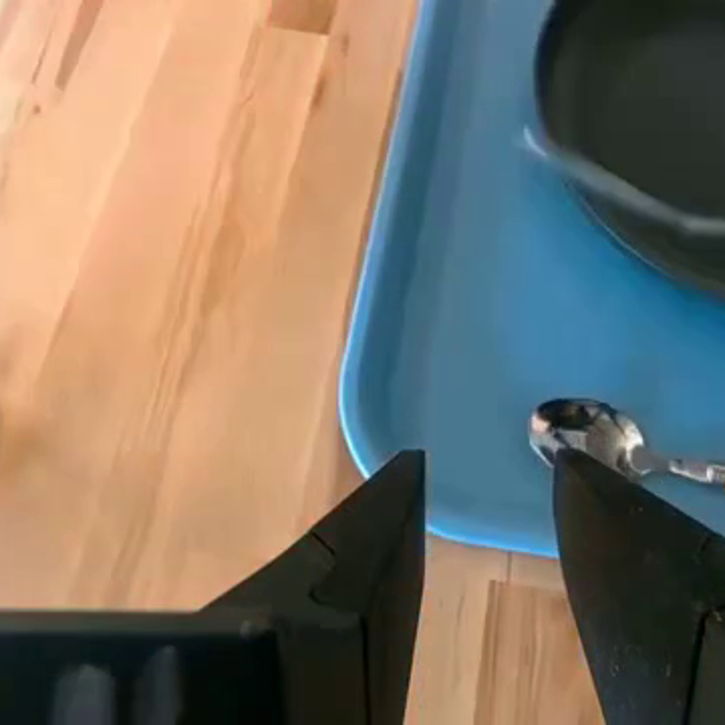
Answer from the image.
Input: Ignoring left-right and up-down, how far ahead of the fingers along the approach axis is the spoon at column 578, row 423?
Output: 0.175 metres
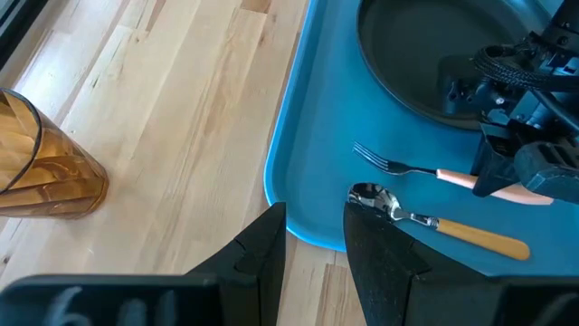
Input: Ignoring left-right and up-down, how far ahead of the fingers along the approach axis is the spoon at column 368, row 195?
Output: 0.170 metres
